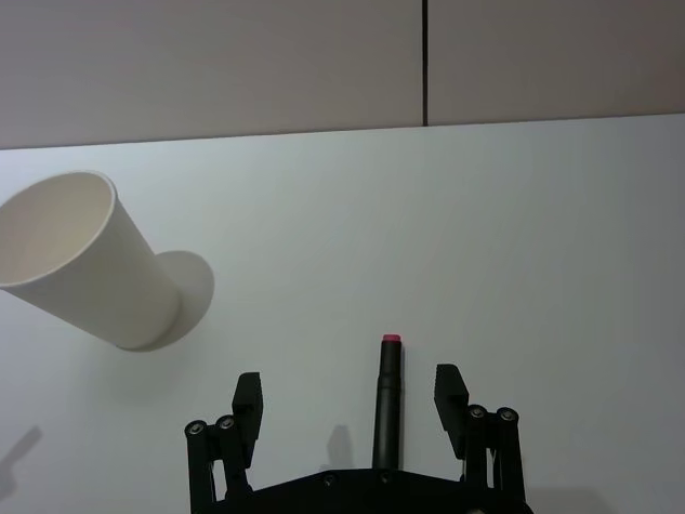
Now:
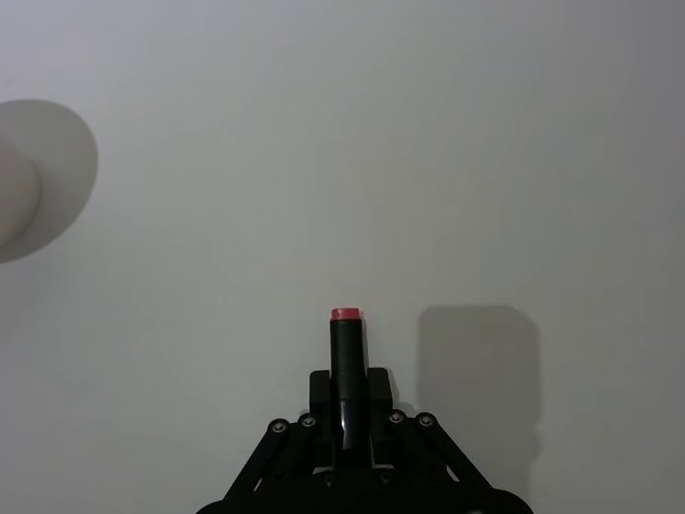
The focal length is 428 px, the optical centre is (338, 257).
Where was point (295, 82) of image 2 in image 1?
[332, 219]
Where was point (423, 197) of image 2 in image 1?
[423, 271]
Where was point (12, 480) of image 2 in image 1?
[180, 488]
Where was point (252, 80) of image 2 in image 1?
[305, 222]
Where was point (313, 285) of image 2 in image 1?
[362, 334]
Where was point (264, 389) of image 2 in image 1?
[341, 403]
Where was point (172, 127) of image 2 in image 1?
[259, 256]
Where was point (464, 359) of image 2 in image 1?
[470, 363]
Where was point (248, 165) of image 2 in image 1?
[310, 270]
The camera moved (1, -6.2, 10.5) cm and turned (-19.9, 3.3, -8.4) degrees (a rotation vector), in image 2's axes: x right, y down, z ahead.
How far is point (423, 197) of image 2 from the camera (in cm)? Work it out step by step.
Same point in image 1: (423, 271)
Lens distortion: small
Without the rotation = (423, 271) rotated by (19.9, -3.3, 8.4) degrees = (409, 130)
Disparity in y = 130 - 197 = -67 px
Pixels from centre = 130 - 257 = -127 px
Depth = (focal length × move down - pixels from centre × move ahead) / disparity = (428 × (-6.2) - (-127) × 10.5) / (-67) = (-2653.6 - (-1333.5)) / (-67) = -1320.1 / (-67) = 19.7 cm
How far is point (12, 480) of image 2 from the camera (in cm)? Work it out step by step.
Same point in image 1: (180, 488)
Lens distortion: small
Without the rotation = (180, 488) rotated by (19.9, -3.3, 8.4) degrees = (150, 300)
Disparity in y = 300 - 480 = -180 px
Pixels from centre = 300 - 257 = 43 px
Depth = (focal length × move down - pixels from centre × move ahead) / disparity = (428 × (-6.2) - 43 × 10.5) / (-180) = (-2653.6 - 451.5) / (-180) = -3105.1 / (-180) = 17.3 cm
